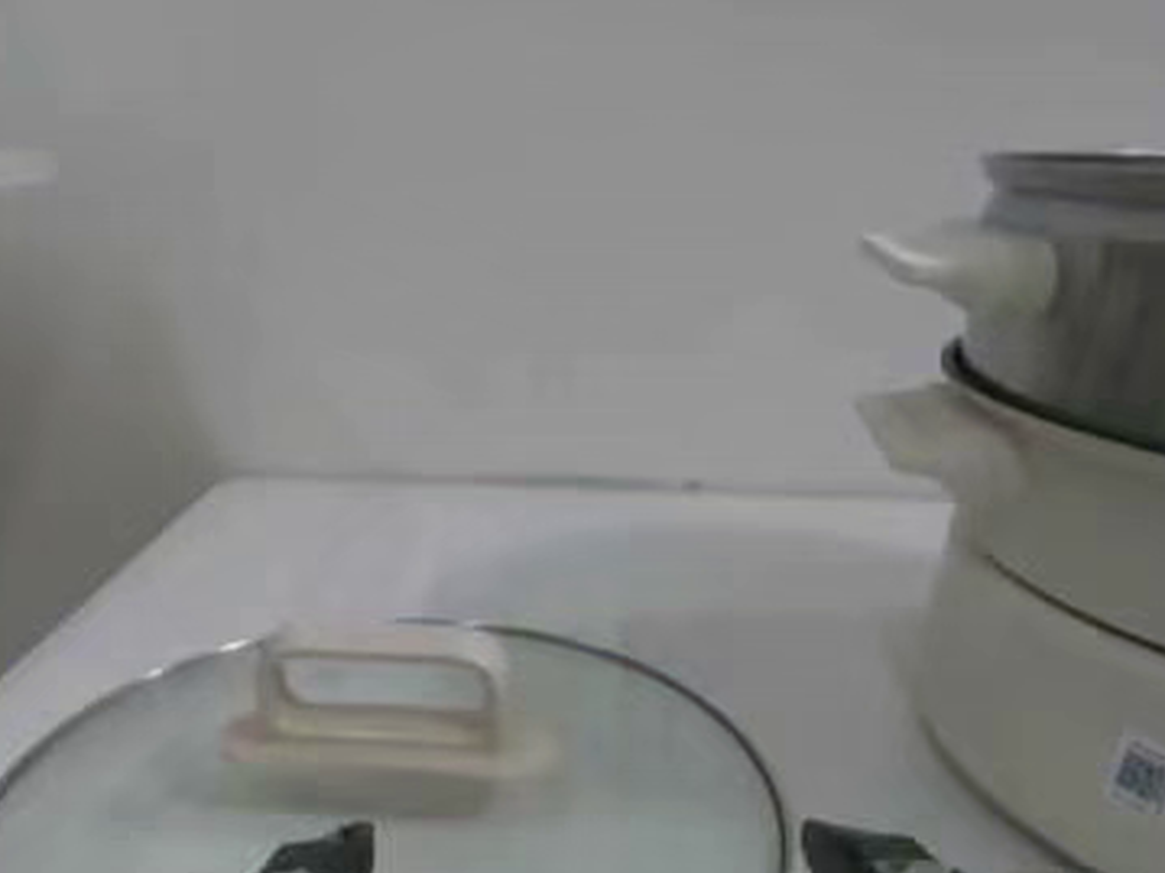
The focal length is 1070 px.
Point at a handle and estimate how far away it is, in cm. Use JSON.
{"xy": [991, 267], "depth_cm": 32.6}
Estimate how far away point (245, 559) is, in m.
0.60
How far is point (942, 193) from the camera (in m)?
0.63
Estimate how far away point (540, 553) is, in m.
0.61
